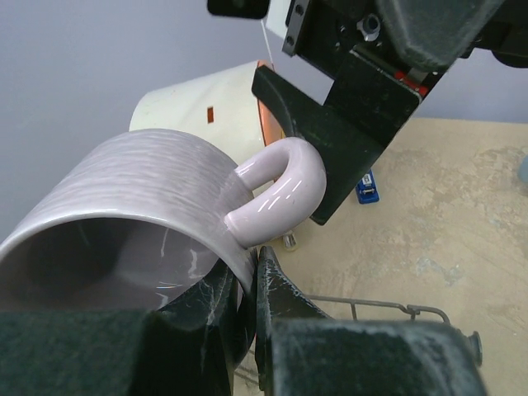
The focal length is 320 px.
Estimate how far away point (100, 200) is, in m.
0.09
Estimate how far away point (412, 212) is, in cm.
49.6
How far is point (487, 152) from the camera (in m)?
0.54
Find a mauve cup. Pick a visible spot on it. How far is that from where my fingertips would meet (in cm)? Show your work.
Where the fingertips would meet: pixel (250, 254), depth: about 14.8 cm
Mauve cup: pixel (157, 205), depth: about 9.6 cm
Ahead = object depth - fingertip depth = 9.6 - 14.8 = -5.2 cm
Right of the fingertips: about -2.5 cm
Down from the fingertips: about -2.3 cm
Distance = sqrt(ahead^2 + right^2 + down^2) = sqrt((-5.2)^2 + (-2.5)^2 + (-2.3)^2) = 6.2 cm
